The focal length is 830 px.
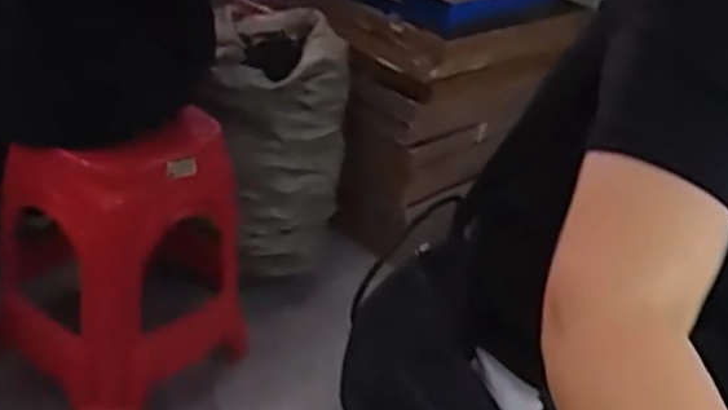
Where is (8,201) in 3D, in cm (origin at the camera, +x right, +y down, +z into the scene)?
(-58.4, -0.6, 137.2)

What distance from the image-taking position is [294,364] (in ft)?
5.674

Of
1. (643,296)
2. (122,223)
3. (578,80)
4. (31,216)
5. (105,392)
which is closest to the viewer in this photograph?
(643,296)

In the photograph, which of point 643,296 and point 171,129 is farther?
point 171,129

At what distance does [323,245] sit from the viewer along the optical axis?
176.7cm

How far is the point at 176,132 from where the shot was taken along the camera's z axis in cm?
136.2

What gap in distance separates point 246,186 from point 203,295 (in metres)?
0.230

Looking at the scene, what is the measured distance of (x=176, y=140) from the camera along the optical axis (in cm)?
136.5

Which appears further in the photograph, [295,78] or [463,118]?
[463,118]

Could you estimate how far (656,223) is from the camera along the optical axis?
1.442ft

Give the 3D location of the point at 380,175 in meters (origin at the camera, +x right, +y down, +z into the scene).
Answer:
(0.039, -0.069, 1.920)

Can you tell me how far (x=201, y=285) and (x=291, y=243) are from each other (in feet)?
0.727

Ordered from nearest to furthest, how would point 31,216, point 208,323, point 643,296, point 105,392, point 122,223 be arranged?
1. point 643,296
2. point 122,223
3. point 105,392
4. point 208,323
5. point 31,216

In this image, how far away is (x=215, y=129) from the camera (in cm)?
138.0

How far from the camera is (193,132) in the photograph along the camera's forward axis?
54.15 inches

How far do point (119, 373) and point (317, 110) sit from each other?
630 millimetres

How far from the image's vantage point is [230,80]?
1.549 m

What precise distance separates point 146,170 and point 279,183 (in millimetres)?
459

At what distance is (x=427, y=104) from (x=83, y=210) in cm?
83.9

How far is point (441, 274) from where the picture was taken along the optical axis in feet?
2.262

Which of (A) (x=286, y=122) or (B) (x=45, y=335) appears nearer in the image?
(B) (x=45, y=335)

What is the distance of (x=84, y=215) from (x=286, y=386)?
1.942 feet

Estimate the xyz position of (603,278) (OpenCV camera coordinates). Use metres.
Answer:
(0.127, 0.039, 0.439)
